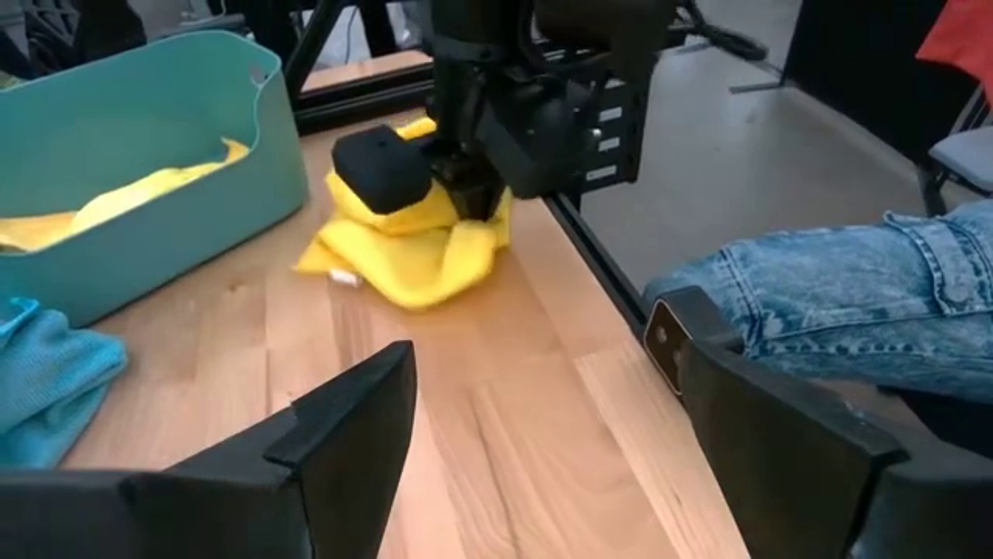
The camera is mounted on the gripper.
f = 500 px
Aligning the TCP with the blue towel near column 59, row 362 requires a shift to the left.
The blue towel lies ahead of the gripper tips, along the gripper axis, by 0.179 m.
